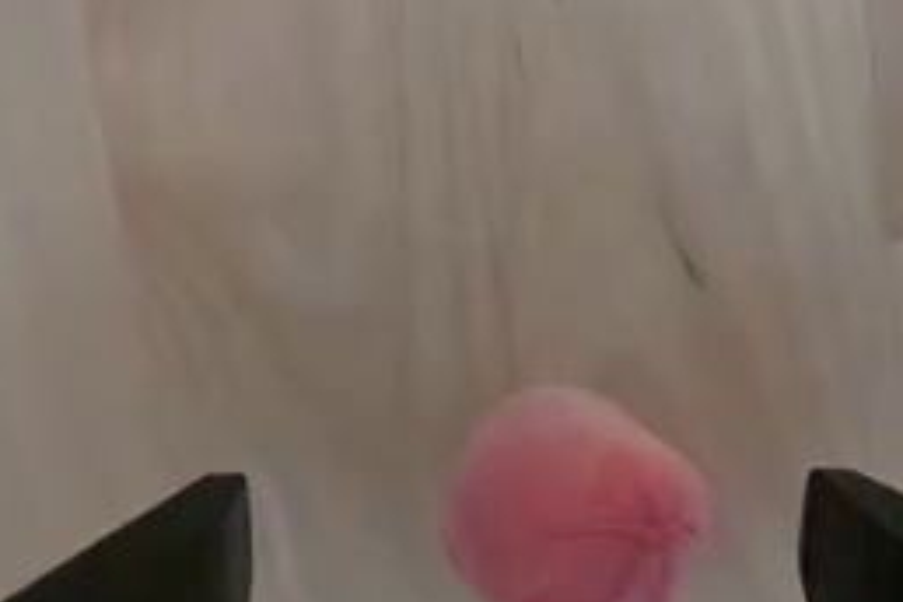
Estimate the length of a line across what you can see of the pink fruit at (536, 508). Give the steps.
Physical size ≈ 2.8 cm
Edges: (456, 474), (682, 569)
Size in the image = sqrt((682 - 456)^2 + (569 - 474)^2) = 245 px
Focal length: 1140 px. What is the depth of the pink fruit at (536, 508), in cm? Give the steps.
Depth = focal length * physical size / size in the image = 1140 * 2.8 / 245 = 13.0 cm
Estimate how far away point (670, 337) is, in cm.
14.1
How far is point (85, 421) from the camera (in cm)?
15.1
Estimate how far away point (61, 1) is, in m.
0.143
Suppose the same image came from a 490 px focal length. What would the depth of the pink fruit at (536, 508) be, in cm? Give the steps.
Depth = focal length * physical size / size in the image = 490 * 2.8 / 245 = 5.6 cm
